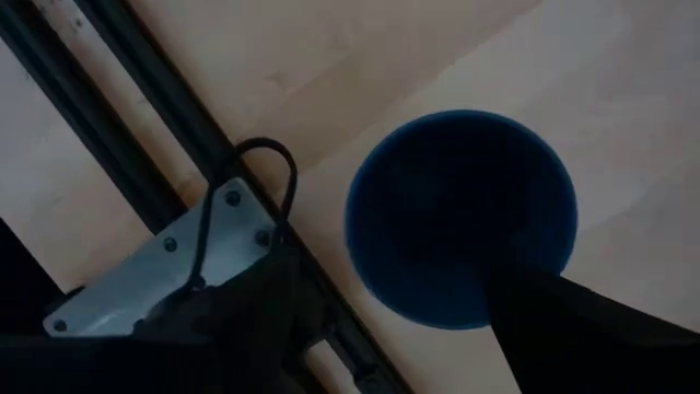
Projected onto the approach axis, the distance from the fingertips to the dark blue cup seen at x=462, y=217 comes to 91 mm.
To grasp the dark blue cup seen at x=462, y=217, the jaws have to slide right.
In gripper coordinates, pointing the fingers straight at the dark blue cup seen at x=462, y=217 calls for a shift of 52 mm to the right and 23 mm down.
